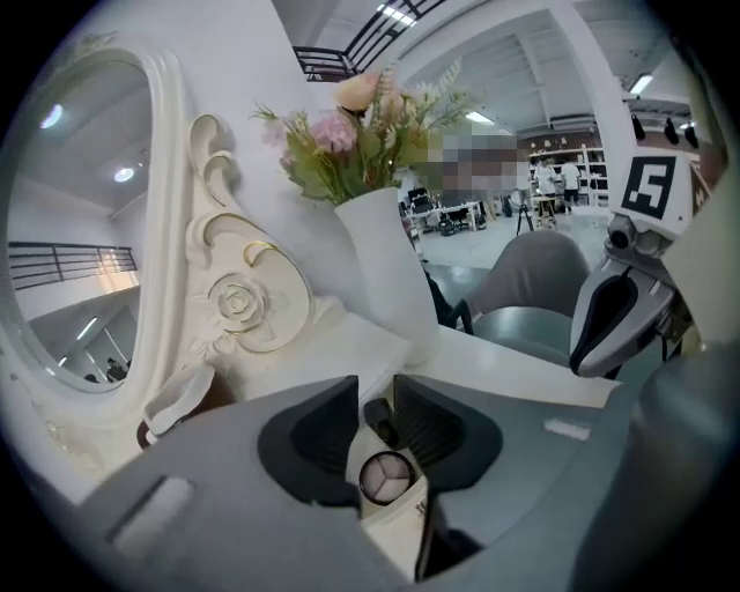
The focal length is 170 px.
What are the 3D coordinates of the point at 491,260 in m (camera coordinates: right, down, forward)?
(2.024, -0.529, 2.621)

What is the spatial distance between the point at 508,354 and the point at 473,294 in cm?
43.1

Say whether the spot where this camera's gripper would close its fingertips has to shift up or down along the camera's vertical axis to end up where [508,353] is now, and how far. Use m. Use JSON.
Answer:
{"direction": "down", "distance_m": 0.034}

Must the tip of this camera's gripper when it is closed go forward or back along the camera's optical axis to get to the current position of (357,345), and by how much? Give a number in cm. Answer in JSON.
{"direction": "forward", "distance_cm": 8.5}

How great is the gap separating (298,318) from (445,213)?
534.8 centimetres

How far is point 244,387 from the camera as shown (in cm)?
18.0

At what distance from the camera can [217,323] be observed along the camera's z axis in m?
0.163

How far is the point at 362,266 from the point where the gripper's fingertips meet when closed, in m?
0.136

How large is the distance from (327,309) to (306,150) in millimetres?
192

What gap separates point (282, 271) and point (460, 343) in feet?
0.922

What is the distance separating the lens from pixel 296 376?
0.179m

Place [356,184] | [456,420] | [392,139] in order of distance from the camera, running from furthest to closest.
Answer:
[356,184], [392,139], [456,420]

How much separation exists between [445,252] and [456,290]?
1.609m

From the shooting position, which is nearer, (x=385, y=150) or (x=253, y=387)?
(x=385, y=150)

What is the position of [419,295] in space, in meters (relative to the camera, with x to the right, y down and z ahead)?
(0.060, 0.005, 0.223)

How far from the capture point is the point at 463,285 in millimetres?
2291

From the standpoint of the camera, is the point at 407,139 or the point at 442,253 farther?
the point at 442,253

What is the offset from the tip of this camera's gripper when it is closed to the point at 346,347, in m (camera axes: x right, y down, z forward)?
(-0.040, 0.012, 0.088)

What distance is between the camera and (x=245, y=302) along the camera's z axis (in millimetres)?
167

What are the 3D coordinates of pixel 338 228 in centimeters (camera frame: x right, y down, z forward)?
(-5.7, -10.4, 27.3)

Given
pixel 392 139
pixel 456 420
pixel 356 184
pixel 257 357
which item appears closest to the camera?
pixel 456 420

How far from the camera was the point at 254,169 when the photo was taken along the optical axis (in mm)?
190

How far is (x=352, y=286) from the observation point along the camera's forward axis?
11.46 inches

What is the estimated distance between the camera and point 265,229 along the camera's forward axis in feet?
0.697

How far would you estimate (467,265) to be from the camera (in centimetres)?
276.5

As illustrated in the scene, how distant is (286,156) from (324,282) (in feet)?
0.583

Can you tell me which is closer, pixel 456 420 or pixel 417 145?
pixel 456 420
